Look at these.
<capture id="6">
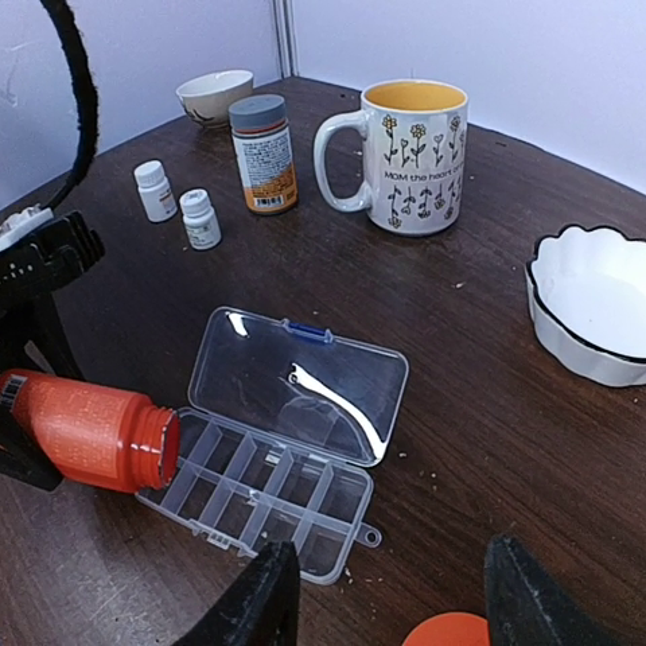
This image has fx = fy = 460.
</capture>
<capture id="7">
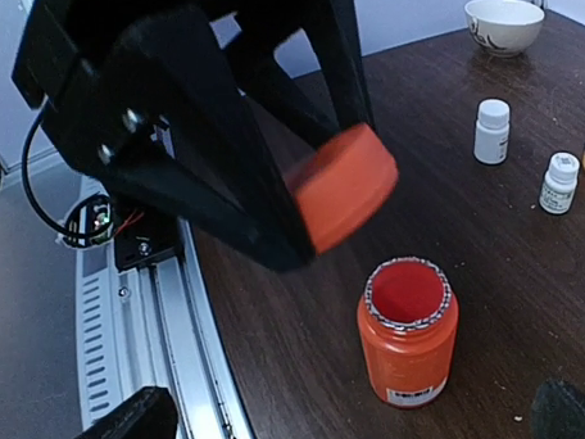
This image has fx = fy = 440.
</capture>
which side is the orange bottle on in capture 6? left
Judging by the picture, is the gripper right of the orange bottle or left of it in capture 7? left
